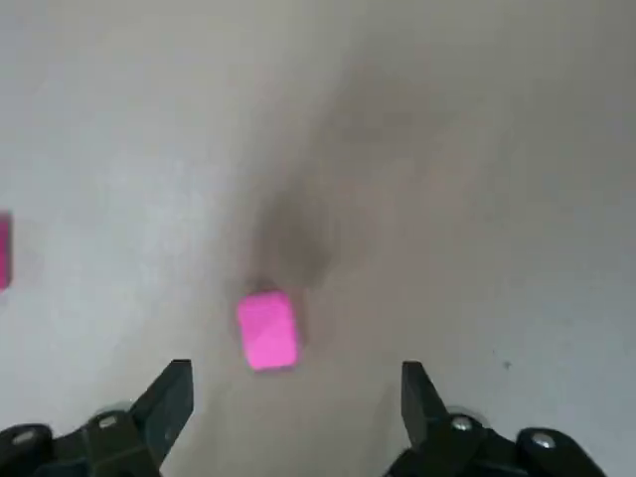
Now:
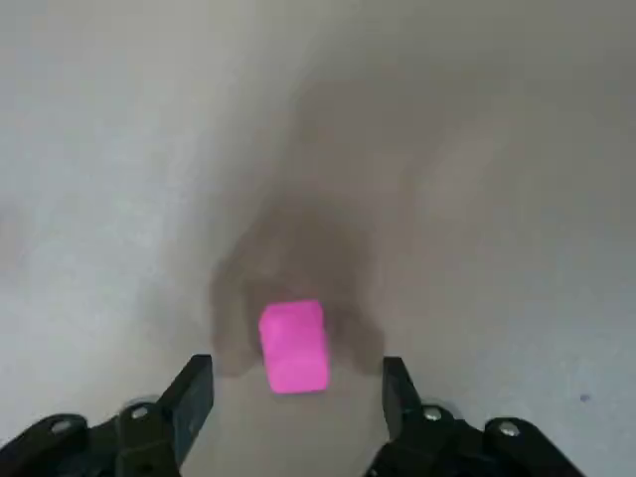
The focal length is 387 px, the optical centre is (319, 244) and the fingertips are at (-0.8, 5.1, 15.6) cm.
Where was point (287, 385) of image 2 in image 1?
[263, 362]
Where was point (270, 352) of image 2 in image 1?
[245, 335]
